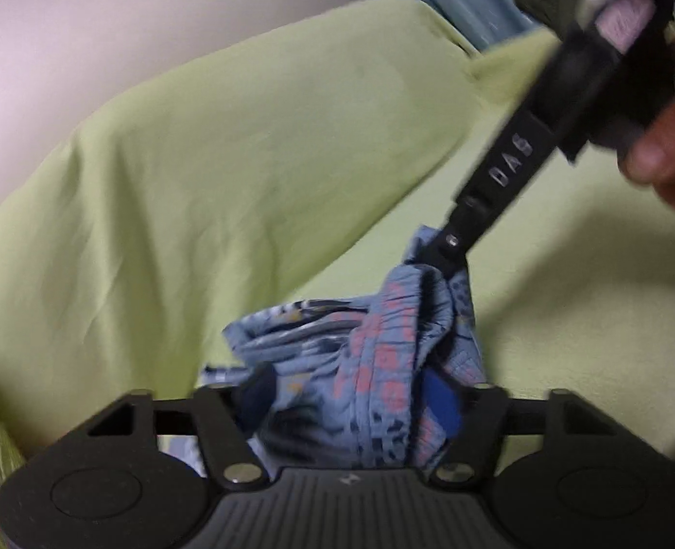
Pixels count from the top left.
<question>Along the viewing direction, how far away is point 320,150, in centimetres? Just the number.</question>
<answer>60</answer>
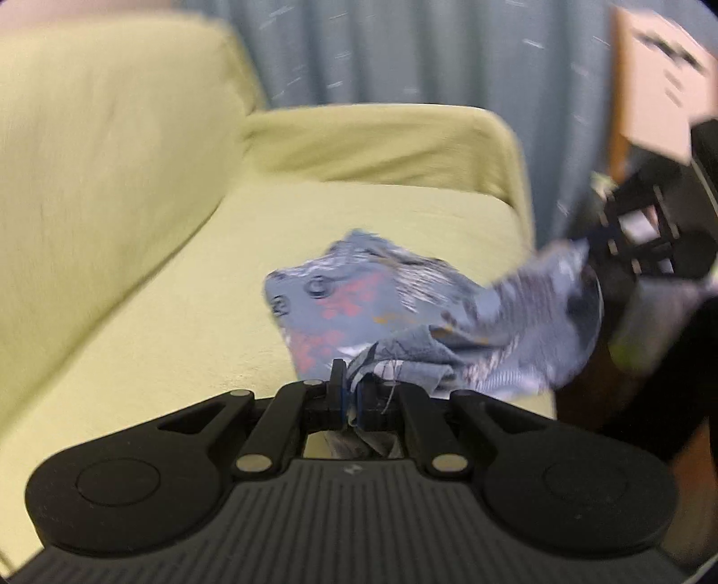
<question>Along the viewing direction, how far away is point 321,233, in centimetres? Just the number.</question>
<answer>54</answer>
